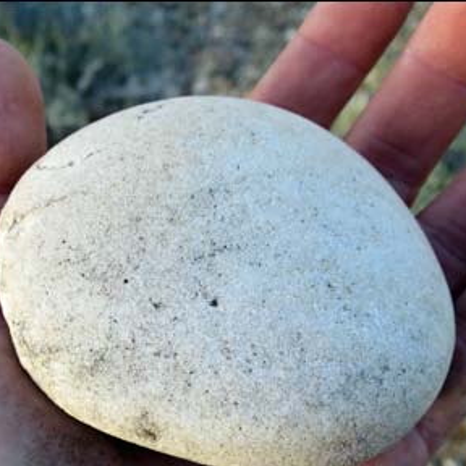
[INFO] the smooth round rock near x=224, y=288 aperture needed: 10.2 cm
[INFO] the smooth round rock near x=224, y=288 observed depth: 26.7 cm
